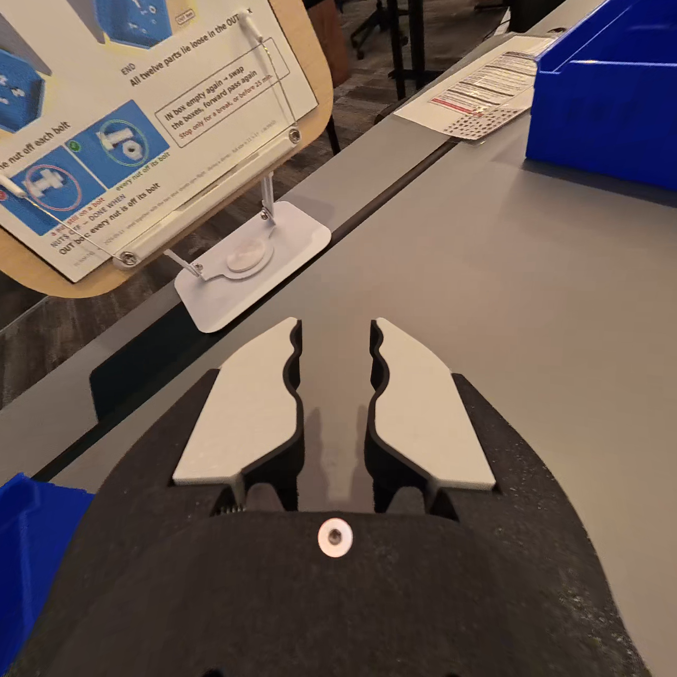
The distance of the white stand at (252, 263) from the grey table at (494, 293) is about 308 millimeters.
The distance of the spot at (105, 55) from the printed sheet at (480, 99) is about 511 millimeters.
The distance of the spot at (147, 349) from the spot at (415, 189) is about 437 millimeters.
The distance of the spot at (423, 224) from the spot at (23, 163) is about 374 millimeters.
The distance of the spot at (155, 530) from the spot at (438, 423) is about 66 millimeters.
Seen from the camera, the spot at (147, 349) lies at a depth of 395 millimeters.
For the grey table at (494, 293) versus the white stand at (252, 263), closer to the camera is the grey table.
